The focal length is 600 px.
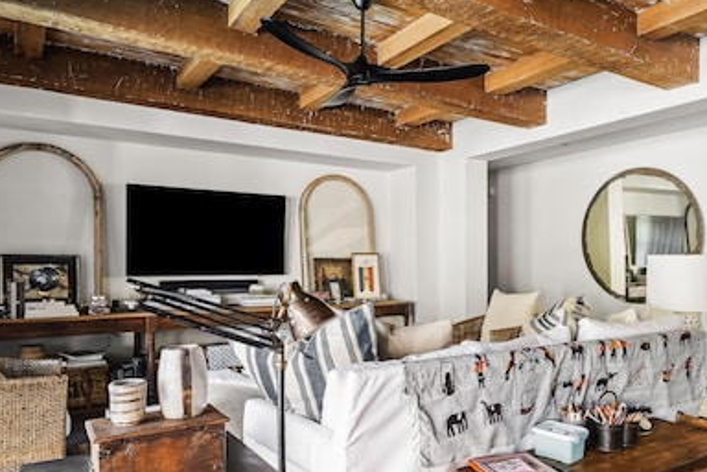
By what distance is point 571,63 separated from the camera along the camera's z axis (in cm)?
375

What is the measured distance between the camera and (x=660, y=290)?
3300 mm

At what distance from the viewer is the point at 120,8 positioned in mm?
3324

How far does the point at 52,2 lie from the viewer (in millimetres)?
3176

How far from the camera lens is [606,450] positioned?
2.05 m

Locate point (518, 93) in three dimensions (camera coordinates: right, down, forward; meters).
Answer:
(1.35, -1.16, 4.80)

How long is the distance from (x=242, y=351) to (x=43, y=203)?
3.20 m

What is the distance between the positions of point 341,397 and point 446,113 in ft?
11.1

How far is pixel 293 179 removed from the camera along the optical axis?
6.02m

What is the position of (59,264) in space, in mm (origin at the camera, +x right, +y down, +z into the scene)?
(-2182, 226, 4887)

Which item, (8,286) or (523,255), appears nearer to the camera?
(8,286)

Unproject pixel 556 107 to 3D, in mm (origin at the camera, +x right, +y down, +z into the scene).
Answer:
(1669, -1045, 4786)

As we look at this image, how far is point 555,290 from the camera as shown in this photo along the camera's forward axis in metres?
6.41

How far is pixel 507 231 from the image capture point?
714 centimetres

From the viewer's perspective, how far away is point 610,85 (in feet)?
14.2

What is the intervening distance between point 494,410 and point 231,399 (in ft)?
3.98

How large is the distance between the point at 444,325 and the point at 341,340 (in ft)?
1.65

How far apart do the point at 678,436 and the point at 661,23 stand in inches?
89.6

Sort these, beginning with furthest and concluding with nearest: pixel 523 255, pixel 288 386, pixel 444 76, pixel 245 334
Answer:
pixel 523 255 > pixel 444 76 > pixel 288 386 > pixel 245 334

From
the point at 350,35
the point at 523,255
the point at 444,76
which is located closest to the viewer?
the point at 444,76

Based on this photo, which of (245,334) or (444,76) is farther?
(444,76)

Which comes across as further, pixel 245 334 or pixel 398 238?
pixel 398 238

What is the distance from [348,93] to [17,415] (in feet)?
7.41
